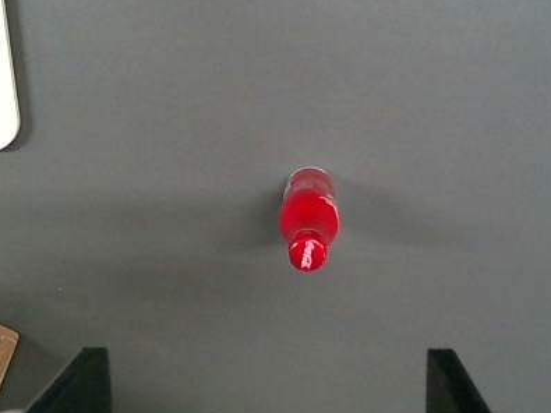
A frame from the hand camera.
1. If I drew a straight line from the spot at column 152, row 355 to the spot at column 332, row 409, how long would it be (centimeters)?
22.0 cm.
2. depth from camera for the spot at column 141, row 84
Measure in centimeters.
55.3 cm.
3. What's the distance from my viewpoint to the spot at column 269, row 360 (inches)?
24.9 in.
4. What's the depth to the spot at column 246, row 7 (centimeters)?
52.6 cm.
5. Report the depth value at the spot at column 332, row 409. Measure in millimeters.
645 mm.
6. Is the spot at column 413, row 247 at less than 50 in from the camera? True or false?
True.
